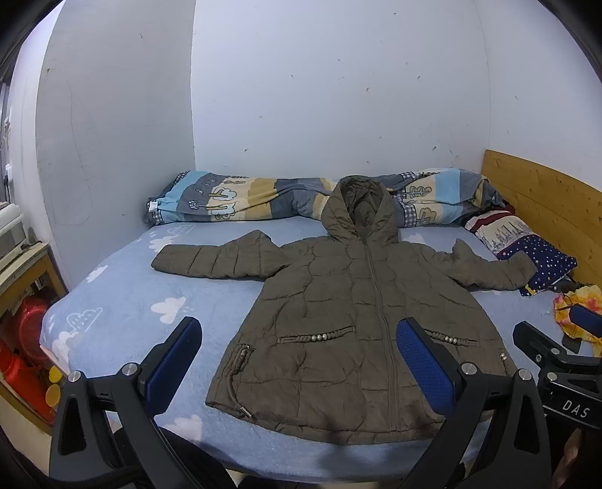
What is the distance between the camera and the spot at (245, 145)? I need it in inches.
50.1 inches.
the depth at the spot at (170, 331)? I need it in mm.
411 millimetres.
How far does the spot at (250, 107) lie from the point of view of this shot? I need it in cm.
115.7 centimetres.
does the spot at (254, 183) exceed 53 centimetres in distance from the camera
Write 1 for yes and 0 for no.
1
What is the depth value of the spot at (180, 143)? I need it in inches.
44.8 inches.
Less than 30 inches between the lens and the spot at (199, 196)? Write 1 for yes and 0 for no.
0
